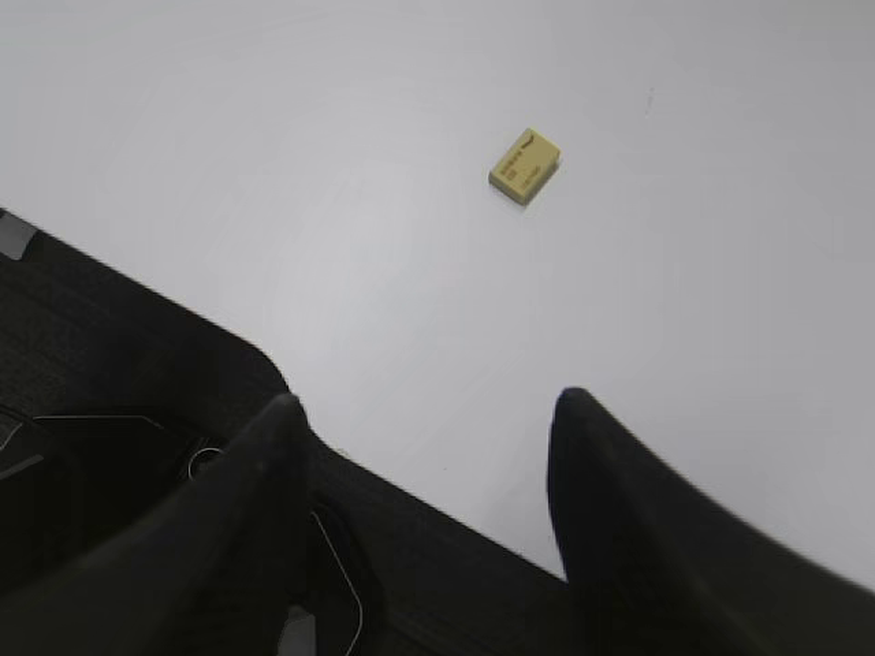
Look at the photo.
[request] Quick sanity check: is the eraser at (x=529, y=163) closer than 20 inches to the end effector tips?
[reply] yes
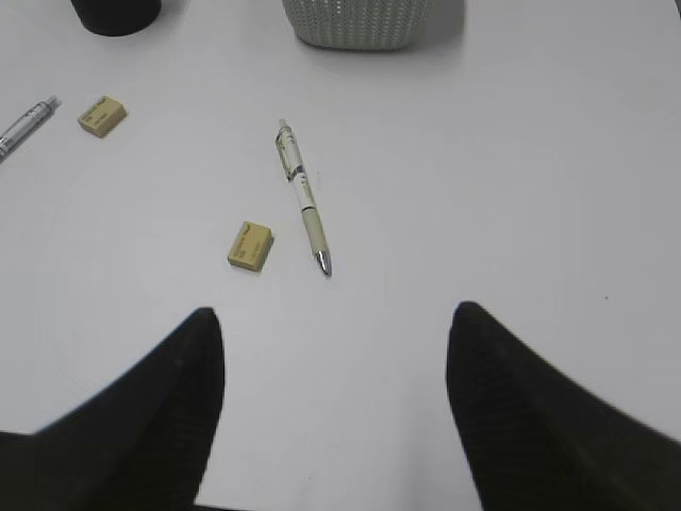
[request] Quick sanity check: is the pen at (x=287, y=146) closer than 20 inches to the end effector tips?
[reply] yes
